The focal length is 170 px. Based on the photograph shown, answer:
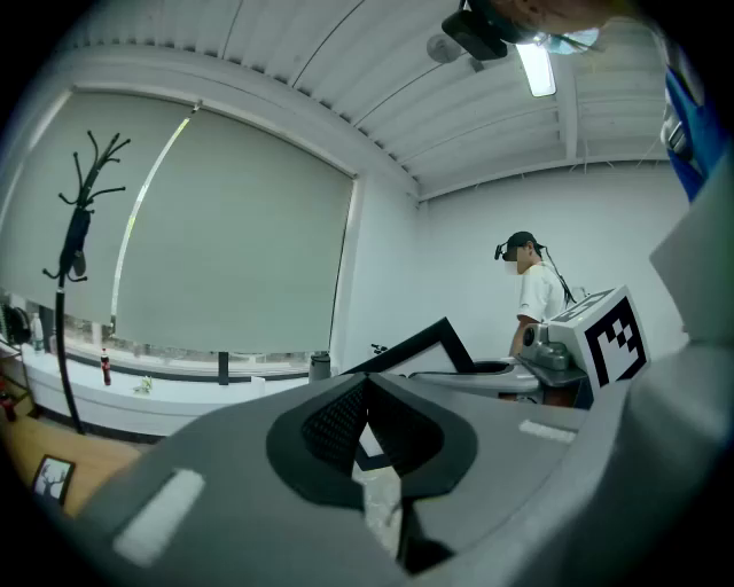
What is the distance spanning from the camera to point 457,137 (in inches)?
55.87

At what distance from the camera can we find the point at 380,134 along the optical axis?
1.592m

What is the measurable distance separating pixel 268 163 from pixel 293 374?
1974mm

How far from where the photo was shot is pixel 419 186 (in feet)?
7.668

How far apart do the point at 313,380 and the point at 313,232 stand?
4.474 ft

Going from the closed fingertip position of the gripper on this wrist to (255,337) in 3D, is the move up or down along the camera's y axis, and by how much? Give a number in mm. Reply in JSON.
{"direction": "down", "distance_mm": 336}

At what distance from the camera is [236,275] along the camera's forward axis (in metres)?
1.121

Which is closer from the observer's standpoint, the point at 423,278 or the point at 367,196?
the point at 367,196

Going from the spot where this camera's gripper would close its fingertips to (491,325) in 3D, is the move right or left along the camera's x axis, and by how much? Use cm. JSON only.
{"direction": "right", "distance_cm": 136.8}

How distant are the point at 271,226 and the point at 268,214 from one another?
101 mm

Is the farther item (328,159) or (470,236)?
(470,236)

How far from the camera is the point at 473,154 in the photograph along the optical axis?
1.580m

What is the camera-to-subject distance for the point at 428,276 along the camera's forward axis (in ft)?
7.464

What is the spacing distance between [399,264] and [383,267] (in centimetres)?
30.8

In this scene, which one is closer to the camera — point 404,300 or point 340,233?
point 340,233

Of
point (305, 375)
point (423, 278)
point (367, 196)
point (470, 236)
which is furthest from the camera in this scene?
point (423, 278)

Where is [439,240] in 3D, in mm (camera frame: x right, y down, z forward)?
(1001, -671, 2239)

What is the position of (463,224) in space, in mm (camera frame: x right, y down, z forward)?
(1269, -850, 2026)

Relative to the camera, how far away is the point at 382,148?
1787 millimetres

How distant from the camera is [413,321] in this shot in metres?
2.313

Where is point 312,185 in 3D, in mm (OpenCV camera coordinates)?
(-547, -1035, 1534)

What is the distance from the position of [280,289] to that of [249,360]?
0.776 m

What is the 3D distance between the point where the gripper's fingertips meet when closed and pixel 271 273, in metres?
1.446

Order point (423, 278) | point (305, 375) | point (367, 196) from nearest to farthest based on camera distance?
point (305, 375) → point (367, 196) → point (423, 278)

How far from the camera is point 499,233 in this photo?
1707 millimetres

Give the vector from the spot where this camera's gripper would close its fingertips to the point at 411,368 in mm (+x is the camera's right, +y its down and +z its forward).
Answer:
(29, 15, 27)

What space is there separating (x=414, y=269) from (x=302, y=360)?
1.839m
